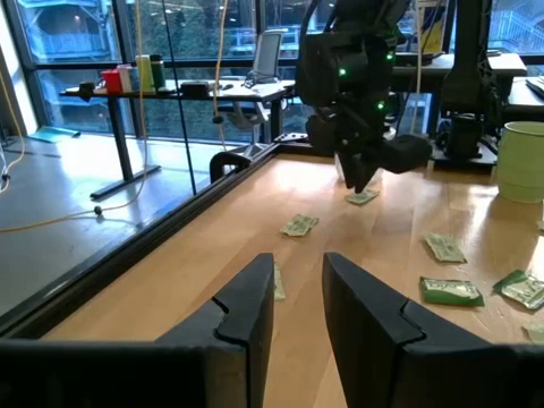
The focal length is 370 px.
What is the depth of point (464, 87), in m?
0.612
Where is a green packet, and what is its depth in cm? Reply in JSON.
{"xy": [445, 292], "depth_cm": 35.5}
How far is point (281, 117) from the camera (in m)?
2.637
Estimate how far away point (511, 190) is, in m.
0.546
